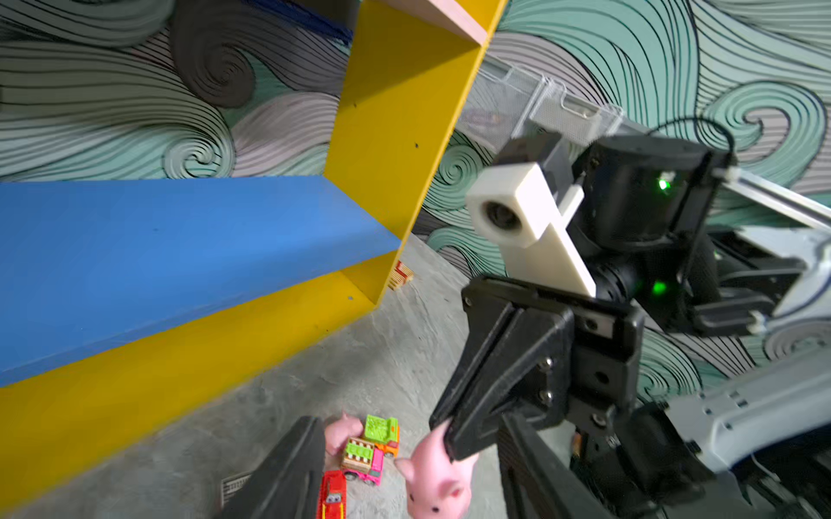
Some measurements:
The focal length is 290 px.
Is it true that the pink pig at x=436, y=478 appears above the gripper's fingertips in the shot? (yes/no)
No.
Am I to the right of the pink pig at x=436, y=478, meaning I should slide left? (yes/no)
no
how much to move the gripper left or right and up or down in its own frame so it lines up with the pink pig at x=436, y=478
The gripper should go 1.3 cm right and 5.9 cm down.
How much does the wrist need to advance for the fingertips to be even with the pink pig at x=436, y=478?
Looks like 1.8 cm.
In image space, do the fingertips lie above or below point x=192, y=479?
The fingertips appear above point x=192, y=479 in the picture.
